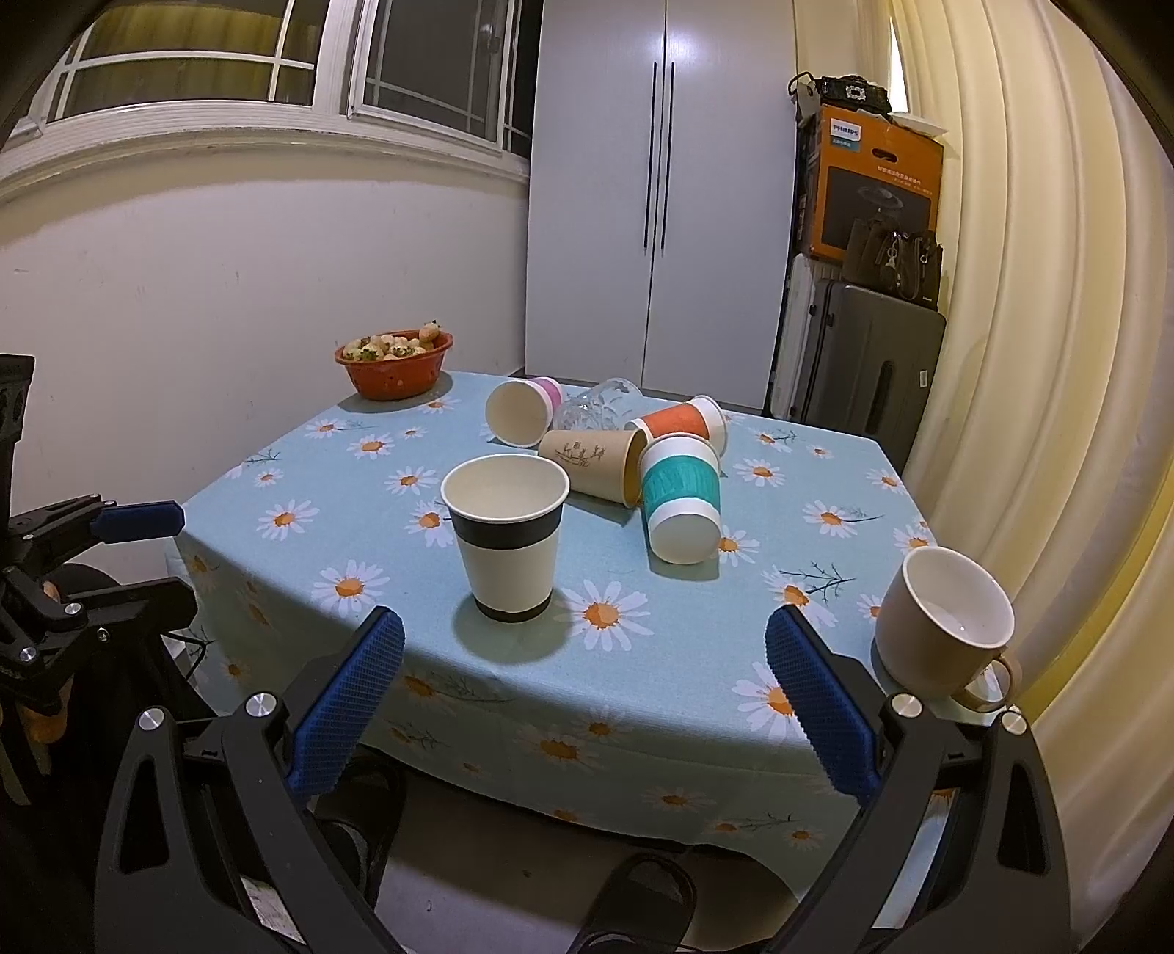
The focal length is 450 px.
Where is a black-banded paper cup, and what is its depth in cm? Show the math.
Location: (503, 501)
Endpoints: (494, 455), (544, 609)
Size in pixels = √((544 - 494)² + (609 - 455)²) = 162 px
Real size ≈ 10.5 cm
Distance from the camera = focal length × real size / size in pixels = 450 × 10.5 / 162 = 29.2 cm
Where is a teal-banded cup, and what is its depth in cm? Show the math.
Location: (679, 465)
Endpoints: (643, 499), (719, 498)
Size in pixels = √((719 - 643)² + (499 - 498)²) = 76 px
Real size ≈ 5.9 cm
Distance from the camera = focal length × real size / size in pixels = 450 × 5.9 / 76 = 34.9 cm
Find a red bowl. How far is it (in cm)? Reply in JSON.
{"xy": [397, 379], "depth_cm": 58.0}
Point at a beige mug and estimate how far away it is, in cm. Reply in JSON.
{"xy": [935, 624], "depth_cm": 19.0}
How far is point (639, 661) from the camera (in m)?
0.261
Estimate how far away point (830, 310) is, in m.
1.061
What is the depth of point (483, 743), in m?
0.297
